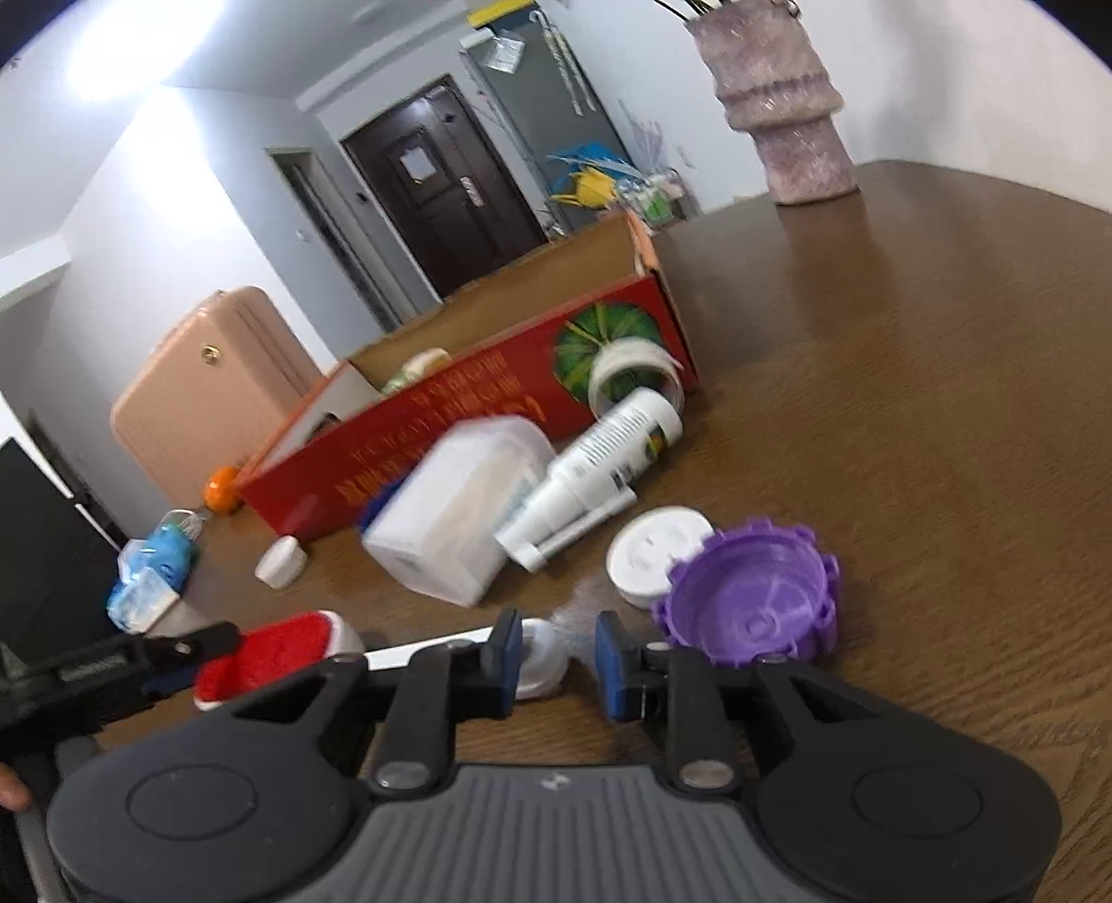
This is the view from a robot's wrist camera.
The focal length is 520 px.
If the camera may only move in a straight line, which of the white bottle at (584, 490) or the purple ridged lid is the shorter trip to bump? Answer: The purple ridged lid.
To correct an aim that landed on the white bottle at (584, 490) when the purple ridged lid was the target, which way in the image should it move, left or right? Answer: Right.
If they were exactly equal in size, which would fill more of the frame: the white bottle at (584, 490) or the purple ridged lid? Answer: The purple ridged lid.
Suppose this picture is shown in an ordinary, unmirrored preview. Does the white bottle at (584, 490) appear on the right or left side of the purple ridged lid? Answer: Left.
